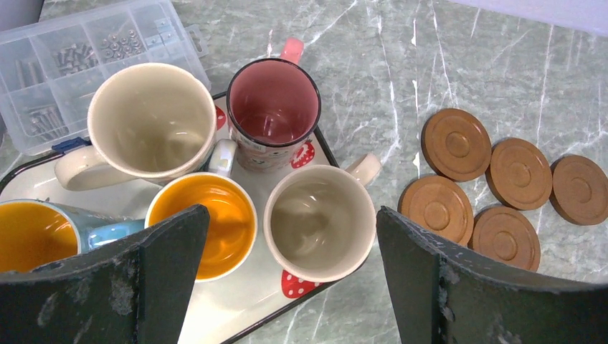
So how far away from us is the tray at <235, 304> in this picture? Tell me briefly.
Looks like 34.8cm.

How big is the sideways gap from the hand to the tray at <235, 304>, and which way? Tell me briefly.
Approximately 7.0cm to the left.

